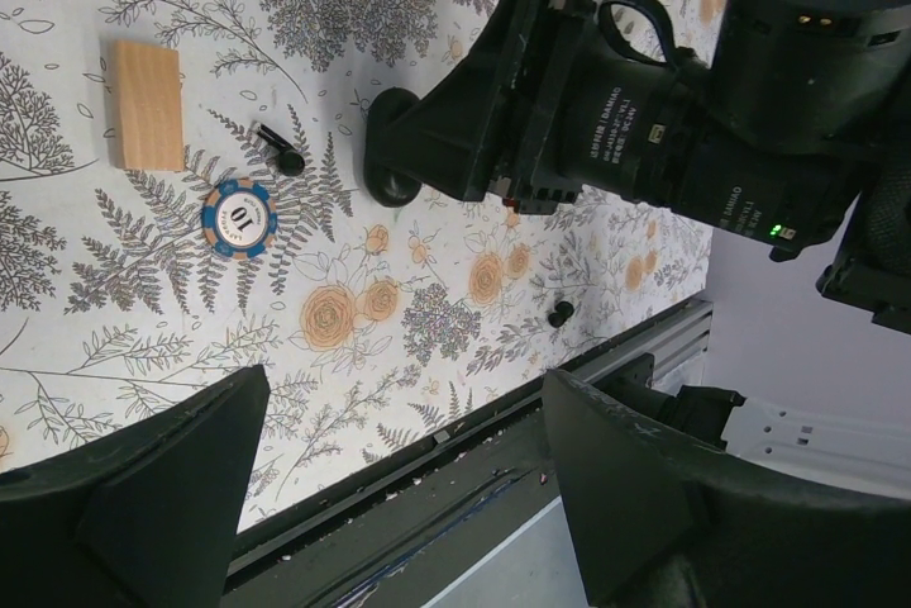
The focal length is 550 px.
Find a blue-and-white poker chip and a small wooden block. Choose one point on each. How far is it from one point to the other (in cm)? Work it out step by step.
Blue-and-white poker chip: at (241, 208), depth ≈ 27.2 cm
Small wooden block: at (148, 63), depth ≈ 22.2 cm
Difference in the image plane ≈ 5.5 cm
Depth difference = 27.2 - 22.2 = 5.0 cm
Total distance = sqrt(difference in the image plane^2 + depth difference^2) = sqrt(5.5^2 + 5.0^2) = 7.4 cm
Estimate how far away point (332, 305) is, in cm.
32.8
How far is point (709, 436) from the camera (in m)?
0.499
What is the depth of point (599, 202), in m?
0.518
